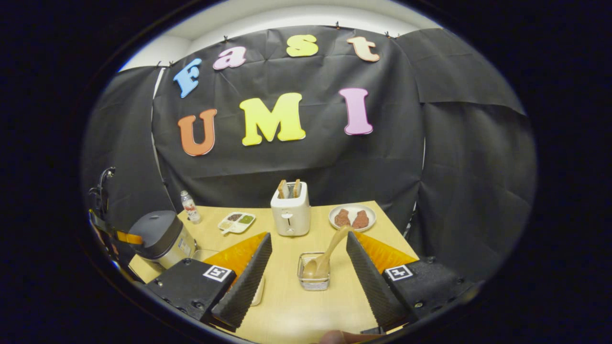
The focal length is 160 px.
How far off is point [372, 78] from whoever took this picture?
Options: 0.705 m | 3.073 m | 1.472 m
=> 0.705 m
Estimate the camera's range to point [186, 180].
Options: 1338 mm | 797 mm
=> 797 mm
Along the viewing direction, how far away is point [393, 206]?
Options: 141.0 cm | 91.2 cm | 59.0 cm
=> 91.2 cm
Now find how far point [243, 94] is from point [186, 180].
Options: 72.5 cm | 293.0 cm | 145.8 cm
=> 72.5 cm
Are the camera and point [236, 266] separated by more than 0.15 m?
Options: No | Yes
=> No
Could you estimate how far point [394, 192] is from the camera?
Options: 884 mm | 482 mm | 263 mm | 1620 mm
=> 884 mm
